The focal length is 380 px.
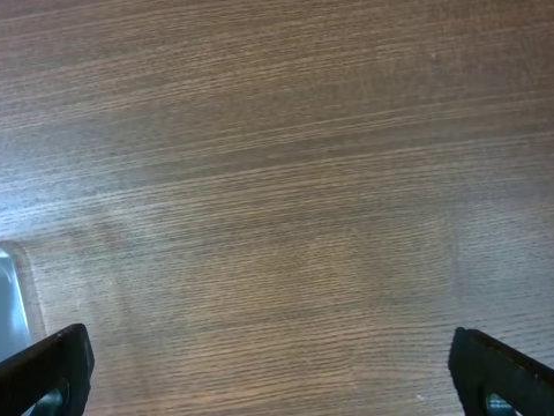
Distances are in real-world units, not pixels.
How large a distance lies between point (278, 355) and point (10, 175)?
0.219 meters

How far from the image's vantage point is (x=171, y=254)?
0.819ft

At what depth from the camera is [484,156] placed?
0.804ft

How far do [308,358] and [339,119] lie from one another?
158 mm

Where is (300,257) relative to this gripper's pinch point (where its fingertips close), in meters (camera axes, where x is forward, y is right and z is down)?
(0.151, 0.015, -0.002)

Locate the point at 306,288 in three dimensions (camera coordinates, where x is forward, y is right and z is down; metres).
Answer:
(0.245, 0.019, 0.052)

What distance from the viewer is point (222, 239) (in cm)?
24.9

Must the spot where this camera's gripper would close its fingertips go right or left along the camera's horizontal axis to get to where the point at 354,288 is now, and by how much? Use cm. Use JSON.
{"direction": "right", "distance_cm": 5.0}

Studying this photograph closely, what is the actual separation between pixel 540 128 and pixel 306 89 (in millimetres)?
158

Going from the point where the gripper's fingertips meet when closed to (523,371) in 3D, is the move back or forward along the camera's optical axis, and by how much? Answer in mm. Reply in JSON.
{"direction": "back", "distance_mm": 26}

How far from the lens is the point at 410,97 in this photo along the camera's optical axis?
0.249 m

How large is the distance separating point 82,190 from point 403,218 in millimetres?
216

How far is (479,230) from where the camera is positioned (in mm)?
243

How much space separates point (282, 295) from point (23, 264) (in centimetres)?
17.6

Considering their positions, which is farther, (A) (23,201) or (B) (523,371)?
(A) (23,201)

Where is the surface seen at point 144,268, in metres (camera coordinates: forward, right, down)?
(0.250, -0.088, 0.040)

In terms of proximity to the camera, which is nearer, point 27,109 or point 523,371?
point 523,371

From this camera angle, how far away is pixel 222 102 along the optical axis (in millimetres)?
254

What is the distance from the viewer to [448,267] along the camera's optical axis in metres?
0.242

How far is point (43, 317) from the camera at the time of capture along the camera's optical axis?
251 mm

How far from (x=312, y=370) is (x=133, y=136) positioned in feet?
0.641

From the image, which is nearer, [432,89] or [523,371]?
[523,371]

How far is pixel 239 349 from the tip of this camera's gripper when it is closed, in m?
0.162

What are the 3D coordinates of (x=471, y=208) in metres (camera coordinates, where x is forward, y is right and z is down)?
(0.244, 0.128, 0.000)

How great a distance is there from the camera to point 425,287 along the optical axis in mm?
242
